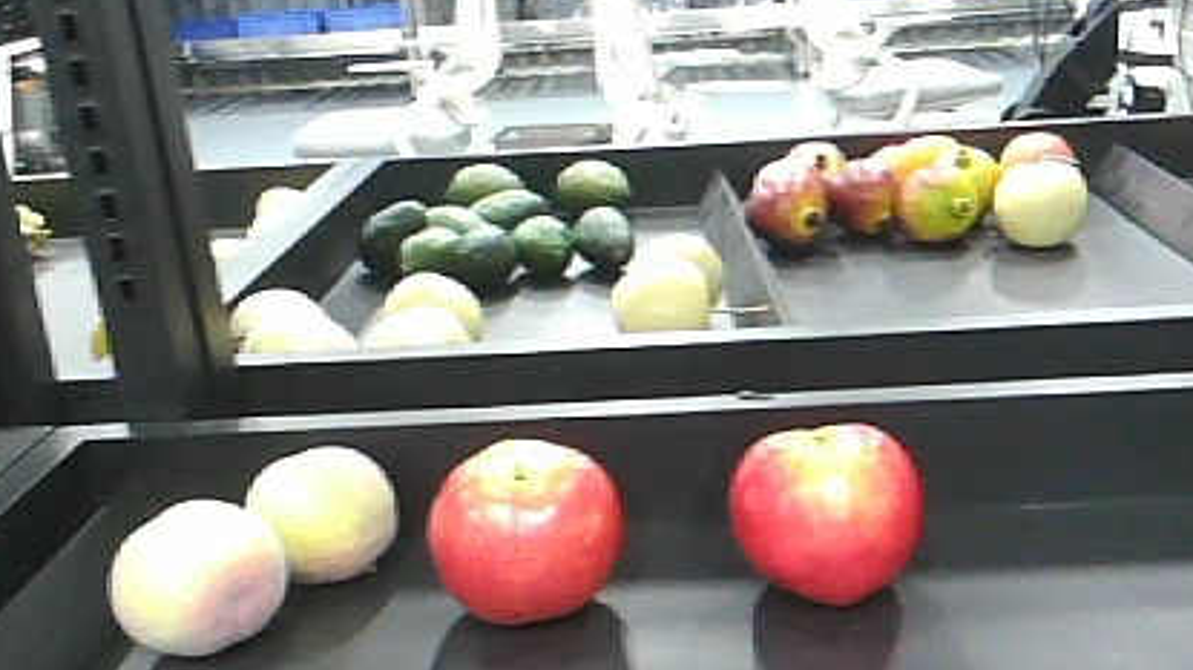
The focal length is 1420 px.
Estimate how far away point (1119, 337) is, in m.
0.903
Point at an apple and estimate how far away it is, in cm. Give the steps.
Location: (524, 521)
Edges: (426, 531), (622, 531)
Size in pixels = 622 - 426 = 196 px
True size ≈ 9.8 cm
Depth = focal length * true size / size in pixels = 1420 * 9.8 / 196 = 71.0 cm
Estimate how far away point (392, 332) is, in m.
0.983
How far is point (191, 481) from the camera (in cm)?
83.7
